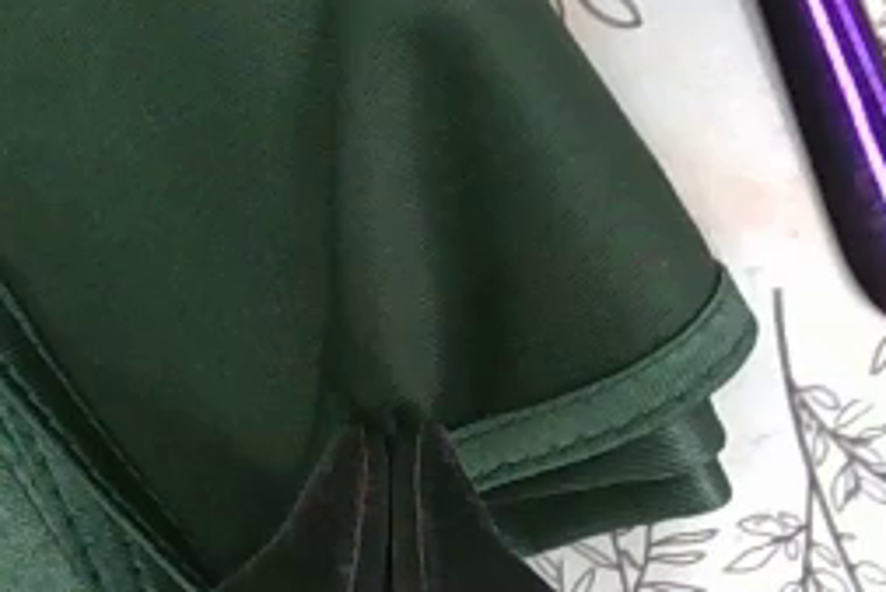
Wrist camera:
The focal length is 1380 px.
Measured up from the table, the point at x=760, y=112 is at 0.0cm.
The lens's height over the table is 14.2cm.
